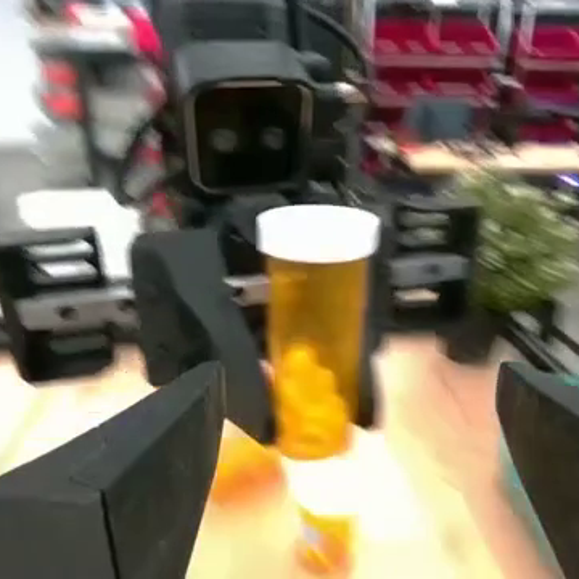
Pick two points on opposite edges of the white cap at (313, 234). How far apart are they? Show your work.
Physical size ~ 2.6 cm
Edges: (258, 234), (378, 234)
Apparent size = 378 - 258 = 120 px
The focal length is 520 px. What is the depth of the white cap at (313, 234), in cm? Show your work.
Depth = focal length * physical size / apparent size = 520 * 2.6 / 120 = 11.3 cm
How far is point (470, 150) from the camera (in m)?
2.64
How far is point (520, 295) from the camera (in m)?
0.51
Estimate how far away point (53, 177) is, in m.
2.55
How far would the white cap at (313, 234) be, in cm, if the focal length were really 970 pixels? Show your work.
Depth = focal length * physical size / apparent size = 970 * 2.6 / 120 = 21.0 cm
